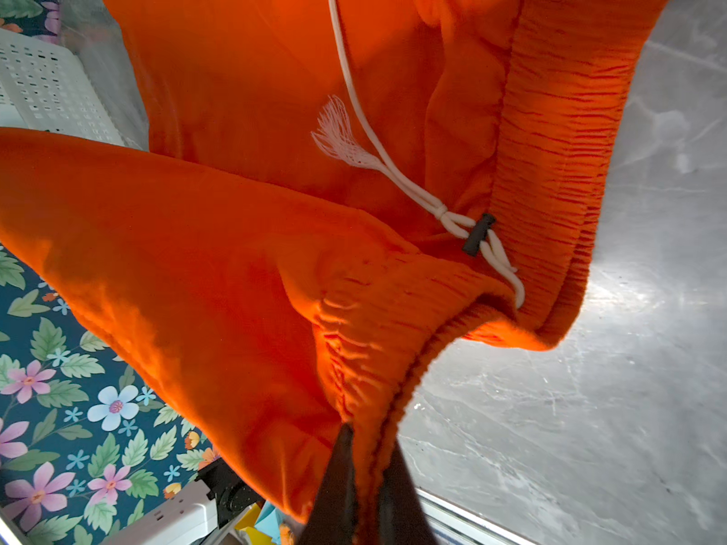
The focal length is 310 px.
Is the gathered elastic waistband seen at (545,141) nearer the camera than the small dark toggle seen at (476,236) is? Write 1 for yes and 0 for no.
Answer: 1
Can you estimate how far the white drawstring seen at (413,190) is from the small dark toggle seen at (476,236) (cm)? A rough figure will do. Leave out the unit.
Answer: 5
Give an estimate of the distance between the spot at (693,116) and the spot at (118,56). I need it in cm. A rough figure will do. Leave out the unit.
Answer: 57
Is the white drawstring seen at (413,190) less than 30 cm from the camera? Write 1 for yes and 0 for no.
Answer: 1
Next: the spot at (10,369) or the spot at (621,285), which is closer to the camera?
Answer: spot at (621,285)
